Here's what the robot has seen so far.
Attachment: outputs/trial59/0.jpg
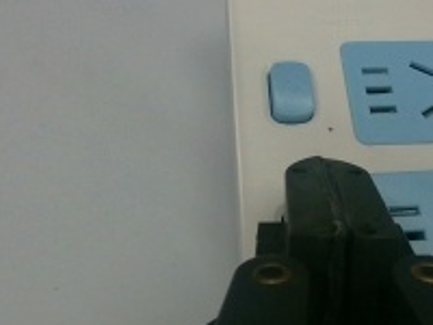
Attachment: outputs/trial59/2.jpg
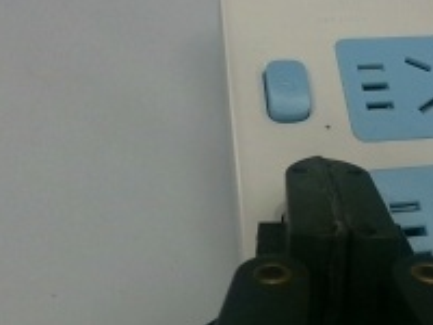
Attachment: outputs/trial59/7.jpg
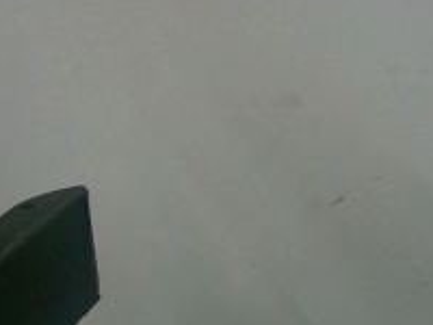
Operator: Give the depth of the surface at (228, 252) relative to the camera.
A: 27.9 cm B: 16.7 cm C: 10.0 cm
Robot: B
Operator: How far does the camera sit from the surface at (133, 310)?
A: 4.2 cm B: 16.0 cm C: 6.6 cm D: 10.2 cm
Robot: B
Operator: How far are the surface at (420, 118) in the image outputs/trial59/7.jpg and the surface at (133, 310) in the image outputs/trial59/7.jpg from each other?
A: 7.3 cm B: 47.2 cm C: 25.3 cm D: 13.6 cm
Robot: D
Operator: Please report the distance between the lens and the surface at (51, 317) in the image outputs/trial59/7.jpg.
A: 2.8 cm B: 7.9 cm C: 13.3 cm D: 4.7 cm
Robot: B
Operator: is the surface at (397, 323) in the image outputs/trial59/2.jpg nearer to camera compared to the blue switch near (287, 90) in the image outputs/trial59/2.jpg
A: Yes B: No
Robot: A
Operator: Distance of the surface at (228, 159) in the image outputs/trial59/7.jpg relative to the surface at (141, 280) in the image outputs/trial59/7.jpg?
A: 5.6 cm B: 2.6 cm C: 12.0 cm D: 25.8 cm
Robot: A
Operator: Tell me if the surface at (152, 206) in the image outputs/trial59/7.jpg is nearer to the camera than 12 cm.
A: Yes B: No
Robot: B
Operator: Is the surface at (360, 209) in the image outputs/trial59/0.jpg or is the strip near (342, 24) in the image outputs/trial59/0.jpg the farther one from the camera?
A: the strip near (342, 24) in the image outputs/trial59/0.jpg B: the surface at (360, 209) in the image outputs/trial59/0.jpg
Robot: A
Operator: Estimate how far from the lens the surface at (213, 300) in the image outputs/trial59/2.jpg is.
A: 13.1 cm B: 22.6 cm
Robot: A
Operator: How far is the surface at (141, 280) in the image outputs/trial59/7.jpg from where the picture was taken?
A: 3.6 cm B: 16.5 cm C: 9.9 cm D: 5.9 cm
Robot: B
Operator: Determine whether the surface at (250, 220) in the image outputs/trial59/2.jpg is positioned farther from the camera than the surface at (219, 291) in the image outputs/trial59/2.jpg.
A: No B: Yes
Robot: A
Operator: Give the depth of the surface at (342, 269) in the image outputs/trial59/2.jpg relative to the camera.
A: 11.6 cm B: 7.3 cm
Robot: B
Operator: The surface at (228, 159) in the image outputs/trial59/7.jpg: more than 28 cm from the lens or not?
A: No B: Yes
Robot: A
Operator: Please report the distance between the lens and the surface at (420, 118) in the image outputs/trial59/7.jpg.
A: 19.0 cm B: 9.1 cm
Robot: A
